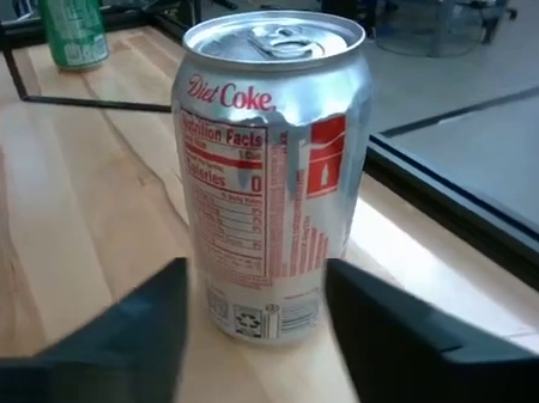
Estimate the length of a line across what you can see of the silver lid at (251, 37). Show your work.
True size ≈ 5.3 cm
Endpoints: (183, 37), (363, 37)
Apparent size = 363 - 183 = 180 px
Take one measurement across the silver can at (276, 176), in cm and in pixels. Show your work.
True size ≈ 5.9 cm
Endpoints: (182, 176), (359, 176)
Apparent size = 359 - 182 = 177 px
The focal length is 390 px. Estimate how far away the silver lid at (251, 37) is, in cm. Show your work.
Distance = focal length × true size / apparent size = 390 × 5.3 / 180 = 11.5 cm
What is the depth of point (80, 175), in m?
0.285
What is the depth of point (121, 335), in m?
0.064
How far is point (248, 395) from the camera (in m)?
0.152
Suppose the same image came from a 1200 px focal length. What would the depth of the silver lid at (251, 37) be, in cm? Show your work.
Distance = focal length × true size / apparent size = 1200 × 5.3 / 180 = 35.3 cm
